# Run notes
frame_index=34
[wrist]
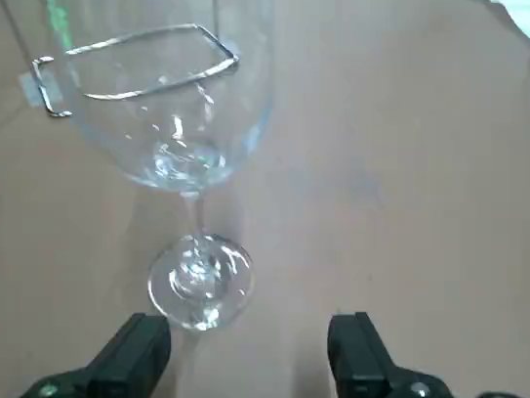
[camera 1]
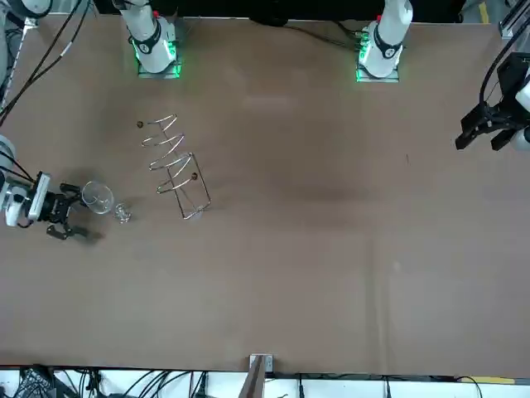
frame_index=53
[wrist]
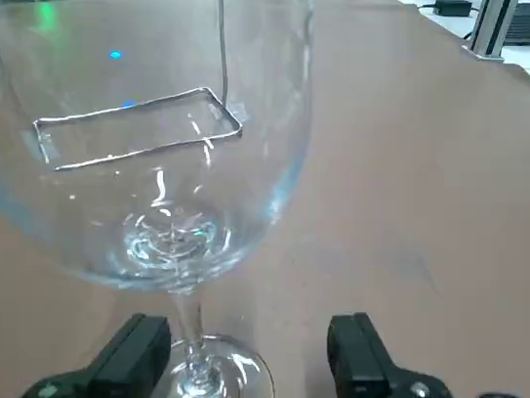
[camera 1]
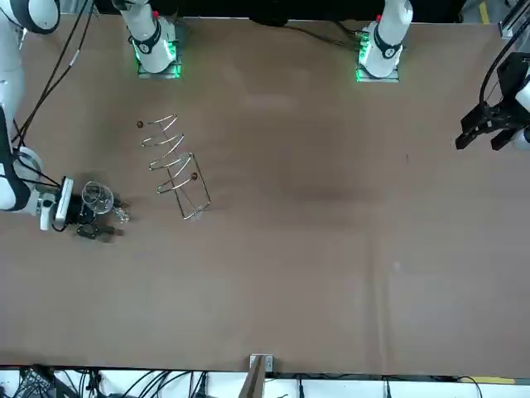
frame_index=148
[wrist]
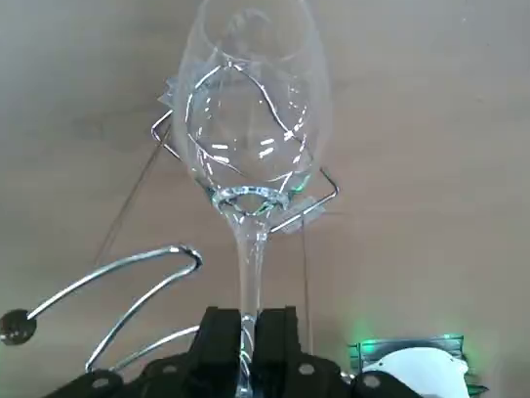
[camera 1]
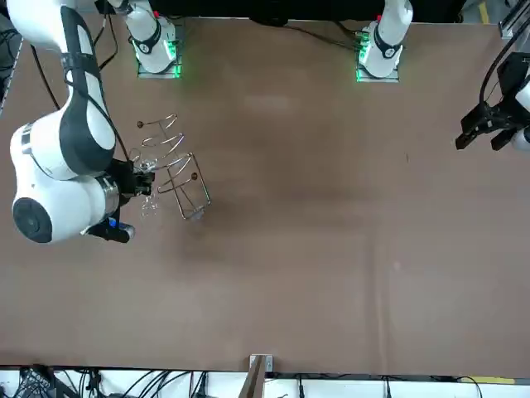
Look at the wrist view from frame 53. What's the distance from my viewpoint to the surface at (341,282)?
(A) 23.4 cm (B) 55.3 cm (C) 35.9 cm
(A) 23.4 cm
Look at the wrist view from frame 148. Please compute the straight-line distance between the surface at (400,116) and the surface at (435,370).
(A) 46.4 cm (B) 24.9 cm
(A) 46.4 cm
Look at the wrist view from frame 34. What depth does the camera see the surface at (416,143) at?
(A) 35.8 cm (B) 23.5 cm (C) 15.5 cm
(A) 35.8 cm
